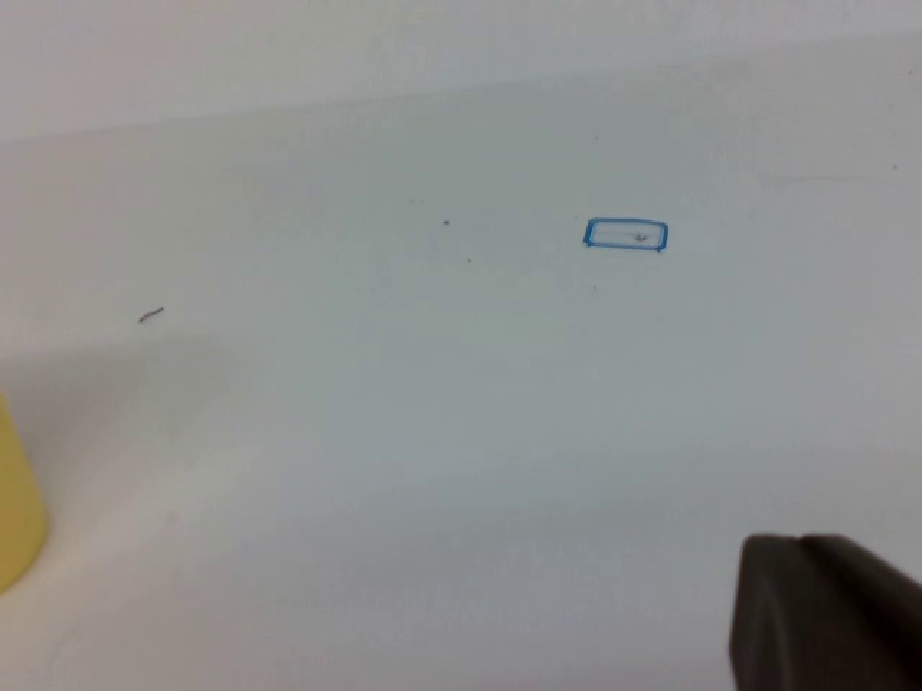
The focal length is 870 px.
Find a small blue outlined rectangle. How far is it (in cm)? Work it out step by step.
Position in the image: (615, 233)
Edges: (587, 230), (668, 236)
Span in pixels = √((668 − 587)² + (236 − 230)²) = 81 px
True span ≈ 3.7 cm
Depth = focal length × true span ÷ span in pixels = 870 × 3.7 ÷ 81 = 39.7 cm
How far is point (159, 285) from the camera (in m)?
0.411
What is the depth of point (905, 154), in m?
0.443
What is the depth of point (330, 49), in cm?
51.8
